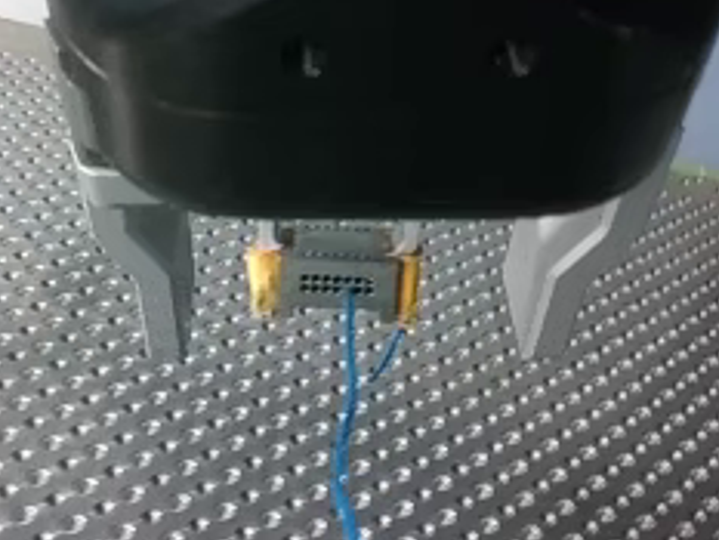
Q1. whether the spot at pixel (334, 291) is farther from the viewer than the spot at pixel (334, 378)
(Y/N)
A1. N

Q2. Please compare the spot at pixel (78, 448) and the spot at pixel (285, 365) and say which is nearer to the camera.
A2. spot at pixel (78, 448)

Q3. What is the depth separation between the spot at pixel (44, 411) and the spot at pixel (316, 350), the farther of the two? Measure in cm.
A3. 8.9

